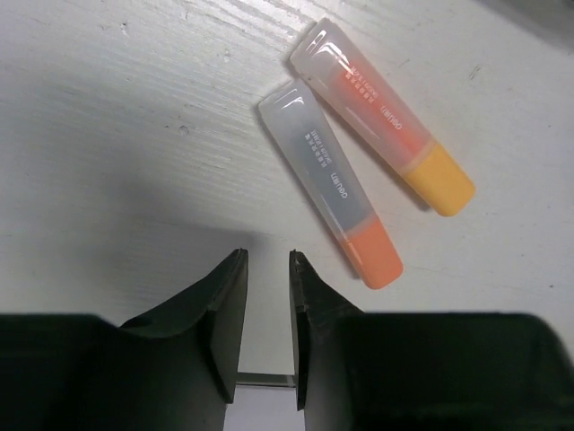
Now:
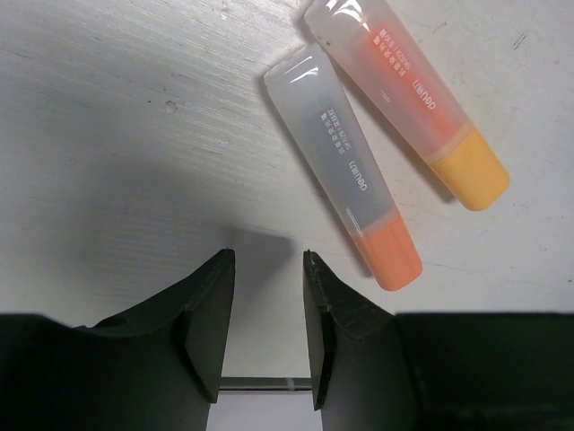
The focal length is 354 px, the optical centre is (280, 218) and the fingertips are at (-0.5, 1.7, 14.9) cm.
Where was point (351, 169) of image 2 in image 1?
[333, 179]
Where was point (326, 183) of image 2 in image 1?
[312, 193]
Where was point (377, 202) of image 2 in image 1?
[357, 208]
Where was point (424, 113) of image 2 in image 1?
[393, 133]
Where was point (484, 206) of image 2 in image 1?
[454, 212]
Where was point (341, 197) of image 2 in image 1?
[326, 204]
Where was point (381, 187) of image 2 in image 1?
[360, 195]
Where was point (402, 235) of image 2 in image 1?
[381, 238]
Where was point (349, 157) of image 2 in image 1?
[330, 170]
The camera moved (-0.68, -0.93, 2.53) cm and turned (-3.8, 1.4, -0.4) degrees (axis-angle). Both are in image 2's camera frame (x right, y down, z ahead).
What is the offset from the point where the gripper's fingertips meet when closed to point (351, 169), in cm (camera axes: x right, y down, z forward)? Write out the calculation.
In image 1: (333, 179)
Lens distortion: small
Without the rotation = (333, 179) rotated by (3.8, -1.4, 0.4) degrees = (325, 156)
Parallax in x = 325 - 351 = -26 px
Pixels from centre = 325 - 280 = 45 px
Depth = (focal length * move right - pixels from centre * move ahead) / parallax = (354 * (-0.68) - 45 * 2.53) / (-26) = (-240.72 - 113.85) / (-26) = -354.57 / (-26) = 13.6 cm
Right of the camera = (x - centre x) * depth / focal length = (351 - 280) * 13.6 / 354 = 2.7 cm
Down from the camera = (y - centre y) * depth / focal length = (169 - 218) * 13.6 / 354 = -1.9 cm
From the fingertips = (right, down, depth) - fingertips = (2.7, -1.9, 13.6) - (-0.5, 1.7, 14.9) = (3.2, -3.6, -1.3) cm
Between the fingers? no
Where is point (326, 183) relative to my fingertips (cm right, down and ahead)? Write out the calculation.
In image 1: (312, 193)
Lens distortion: small
Without the rotation = (312, 193) rotated by (3.8, -1.4, 0.4) degrees = (304, 170)
Parallax in x = 304 - 326 = -22 px
Pixels from centre = 304 - 280 = 24 px
Depth = (focal length * move right - pixels from centre * move ahead) / parallax = (354 * (-0.68) - 24 * 2.53) / (-22) = (-240.72 - 60.72) / (-22) = -301.44 / (-22) = 13.7 cm
Right of the camera = (x - centre x) * depth / focal length = (326 - 280) * 13.7 / 354 = 1.8 cm
Down from the camera = (y - centre y) * depth / focal length = (183 - 218) * 13.7 / 354 = -1.4 cm
From the fingertips = (right, down, depth) - fingertips = (1.8, -1.4, 13.7) - (-0.5, 1.7, 14.9) = (2.3, -3.1, -1.2) cm
Between the fingers? no
